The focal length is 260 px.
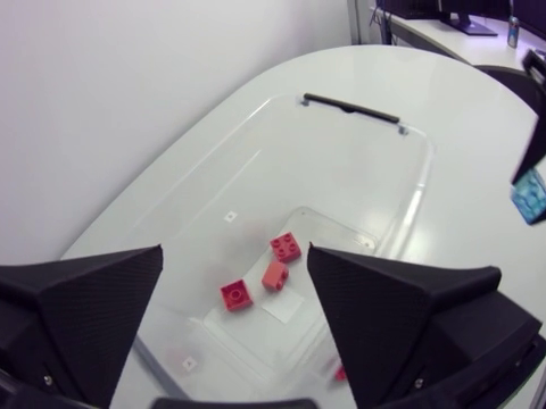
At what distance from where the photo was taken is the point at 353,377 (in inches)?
2.91

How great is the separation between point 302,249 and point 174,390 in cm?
25.6

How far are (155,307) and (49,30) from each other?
46.7 centimetres

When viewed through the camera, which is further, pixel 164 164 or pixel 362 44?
pixel 362 44

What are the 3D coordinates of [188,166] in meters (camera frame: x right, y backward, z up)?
(-0.172, -0.500, 0.077)

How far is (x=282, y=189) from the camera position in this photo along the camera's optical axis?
13.28 inches

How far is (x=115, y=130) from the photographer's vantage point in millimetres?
435

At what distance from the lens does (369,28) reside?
692 millimetres

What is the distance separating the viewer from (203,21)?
1.581ft

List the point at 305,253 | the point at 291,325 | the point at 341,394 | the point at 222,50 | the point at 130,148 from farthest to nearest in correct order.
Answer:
1. the point at 222,50
2. the point at 130,148
3. the point at 305,253
4. the point at 291,325
5. the point at 341,394

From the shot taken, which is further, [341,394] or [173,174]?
[173,174]

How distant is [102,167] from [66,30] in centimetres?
29.4

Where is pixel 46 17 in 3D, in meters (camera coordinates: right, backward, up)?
(-0.361, -0.209, 0.308)

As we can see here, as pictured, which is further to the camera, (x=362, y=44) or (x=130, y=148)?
(x=362, y=44)

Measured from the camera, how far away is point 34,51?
22.5cm

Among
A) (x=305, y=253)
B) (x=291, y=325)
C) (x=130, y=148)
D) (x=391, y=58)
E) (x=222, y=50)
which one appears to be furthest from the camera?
(x=391, y=58)

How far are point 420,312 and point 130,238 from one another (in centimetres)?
20.9

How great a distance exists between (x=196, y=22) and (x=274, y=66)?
1.149 feet

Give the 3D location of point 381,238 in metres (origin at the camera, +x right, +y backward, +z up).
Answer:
(0.153, -0.339, -0.048)

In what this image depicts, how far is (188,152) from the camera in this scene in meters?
0.528

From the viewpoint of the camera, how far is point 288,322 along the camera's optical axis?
11.60 inches

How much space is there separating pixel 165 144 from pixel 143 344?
502 mm

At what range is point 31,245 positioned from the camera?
1.141 ft
